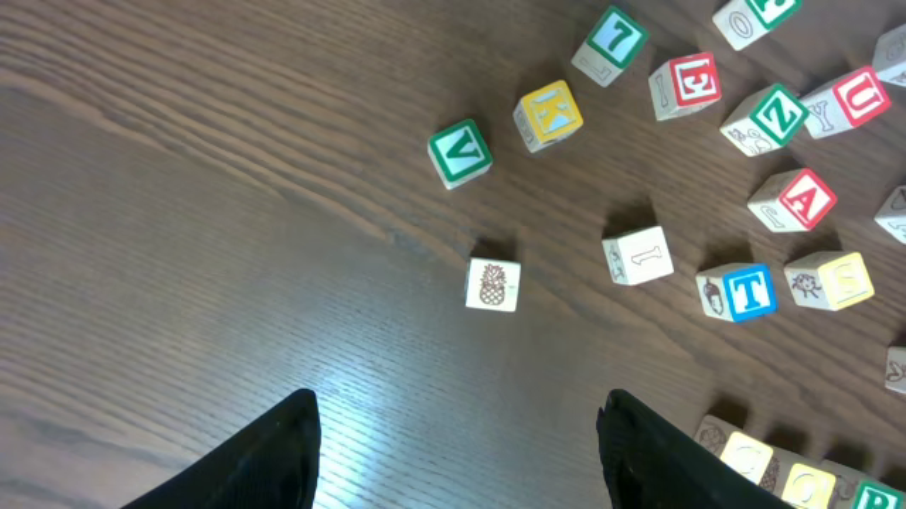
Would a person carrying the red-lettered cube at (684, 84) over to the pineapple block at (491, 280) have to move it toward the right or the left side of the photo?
Left
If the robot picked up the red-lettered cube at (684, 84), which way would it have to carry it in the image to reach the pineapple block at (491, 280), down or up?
Down
